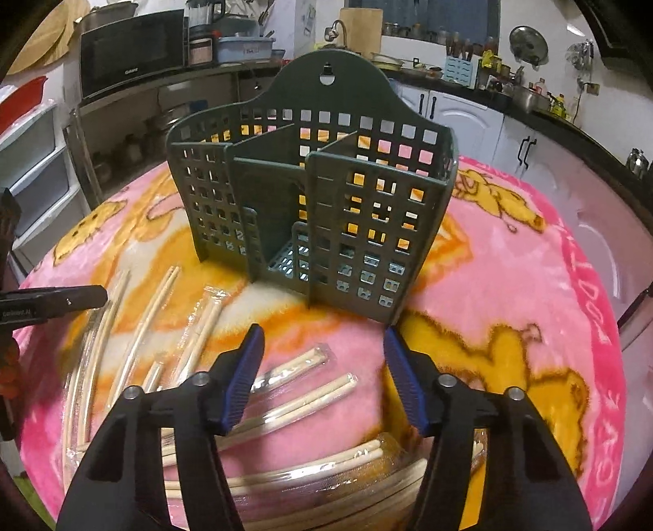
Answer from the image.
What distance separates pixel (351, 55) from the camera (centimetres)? Around 11.9 cm
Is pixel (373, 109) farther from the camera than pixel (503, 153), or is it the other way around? Pixel (503, 153)
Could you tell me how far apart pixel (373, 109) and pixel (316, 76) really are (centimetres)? Around 4.8 cm
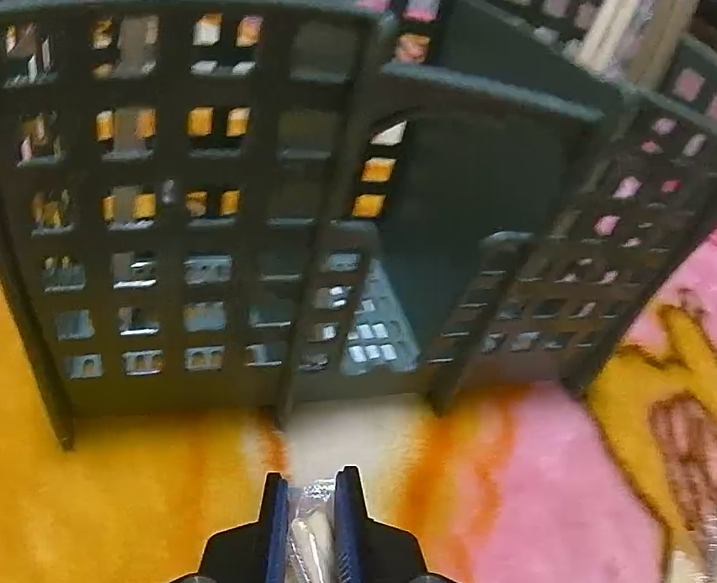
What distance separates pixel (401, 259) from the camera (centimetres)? Around 17.4 cm
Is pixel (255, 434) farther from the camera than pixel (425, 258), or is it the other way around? Pixel (425, 258)
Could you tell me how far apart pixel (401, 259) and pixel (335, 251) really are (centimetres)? Around 7.6 cm
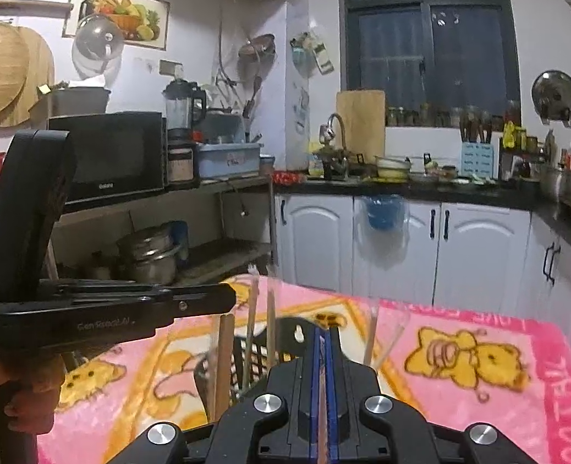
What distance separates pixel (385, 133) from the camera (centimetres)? Around 193.7 cm
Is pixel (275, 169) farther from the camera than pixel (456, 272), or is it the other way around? Pixel (275, 169)
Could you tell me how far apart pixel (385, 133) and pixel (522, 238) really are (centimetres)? Around 106.5 cm
